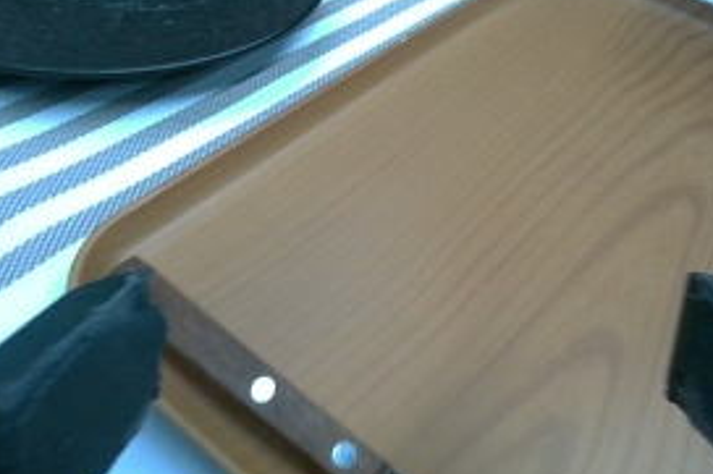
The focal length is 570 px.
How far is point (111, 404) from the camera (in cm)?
7.5
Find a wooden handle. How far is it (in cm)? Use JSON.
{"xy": [205, 344], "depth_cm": 15.6}
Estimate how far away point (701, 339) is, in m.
0.08
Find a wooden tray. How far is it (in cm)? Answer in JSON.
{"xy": [444, 239], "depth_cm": 20.4}
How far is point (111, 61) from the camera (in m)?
0.22
